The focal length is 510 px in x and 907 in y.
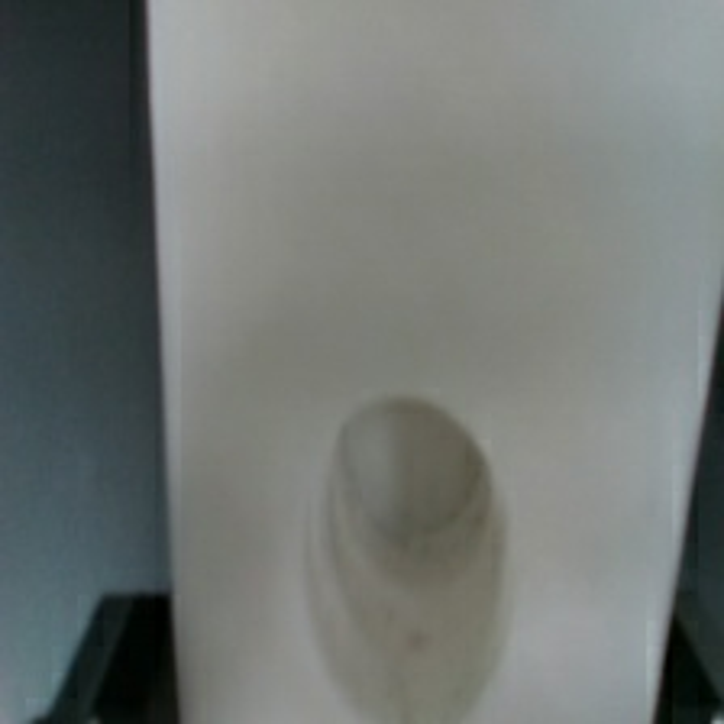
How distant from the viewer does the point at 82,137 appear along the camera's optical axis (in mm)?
90

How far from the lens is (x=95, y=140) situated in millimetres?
90

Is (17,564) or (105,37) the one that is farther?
(17,564)

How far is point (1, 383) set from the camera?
0.102 meters

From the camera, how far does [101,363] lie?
9.8cm

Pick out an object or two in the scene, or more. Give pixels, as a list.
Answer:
- white cabinet panel (437, 260)

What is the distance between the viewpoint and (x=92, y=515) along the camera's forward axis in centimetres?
10.5

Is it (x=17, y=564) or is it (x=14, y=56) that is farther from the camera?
(x=17, y=564)

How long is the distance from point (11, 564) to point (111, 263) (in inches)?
1.92

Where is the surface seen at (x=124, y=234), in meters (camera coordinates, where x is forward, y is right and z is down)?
(0.092, -0.044, -0.012)

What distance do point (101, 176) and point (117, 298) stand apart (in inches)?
0.50

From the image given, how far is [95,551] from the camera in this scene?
0.106 metres

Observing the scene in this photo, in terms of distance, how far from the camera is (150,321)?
9.5 centimetres

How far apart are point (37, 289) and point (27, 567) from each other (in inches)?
1.43

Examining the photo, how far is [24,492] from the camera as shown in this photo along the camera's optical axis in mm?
106

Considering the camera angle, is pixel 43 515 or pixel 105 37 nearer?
pixel 105 37

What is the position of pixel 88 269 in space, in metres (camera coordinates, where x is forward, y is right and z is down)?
(0.095, -0.051, -0.009)
